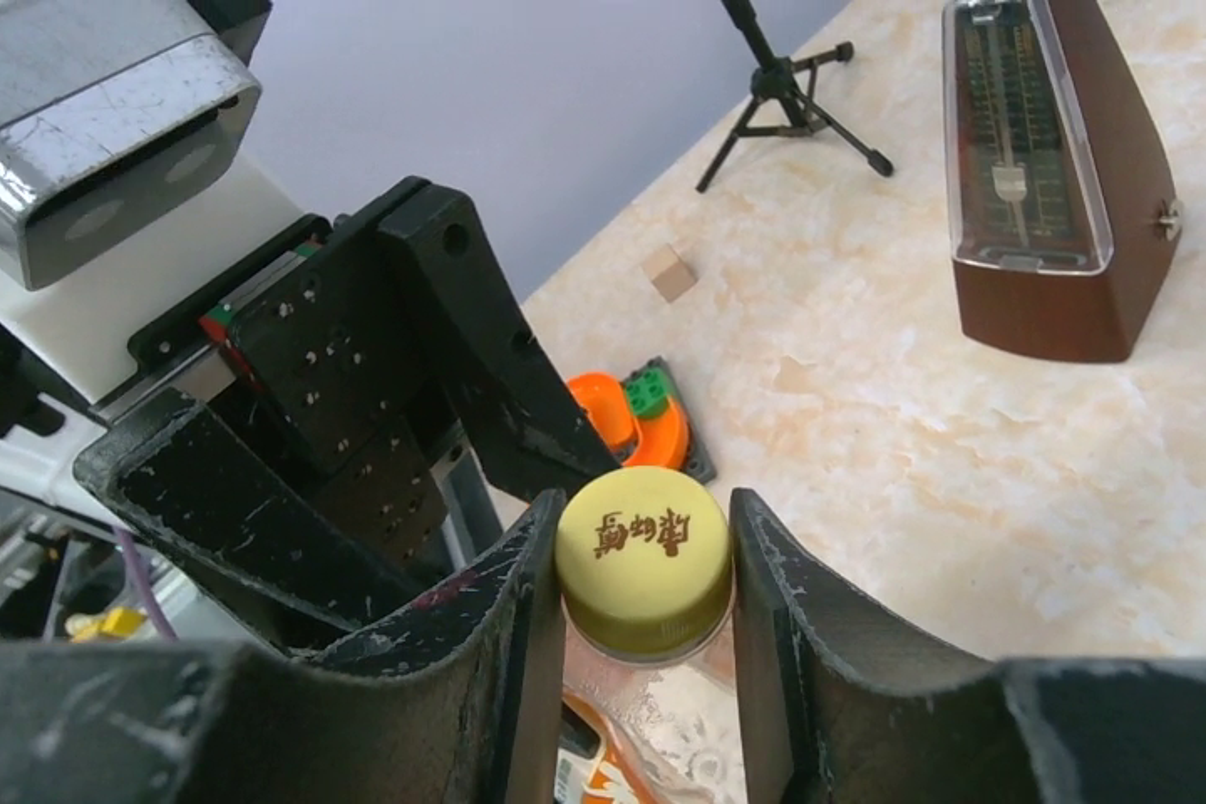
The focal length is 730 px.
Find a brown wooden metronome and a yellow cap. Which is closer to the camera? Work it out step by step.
Brown wooden metronome: pixel (1066, 210), depth ≈ 33.5 cm
Yellow cap: pixel (640, 536), depth ≈ 12.2 cm
Depths: 12.2 < 33.5
Answer: yellow cap
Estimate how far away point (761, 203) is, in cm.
62.0
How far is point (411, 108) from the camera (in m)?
0.652
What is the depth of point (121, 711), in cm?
3.2
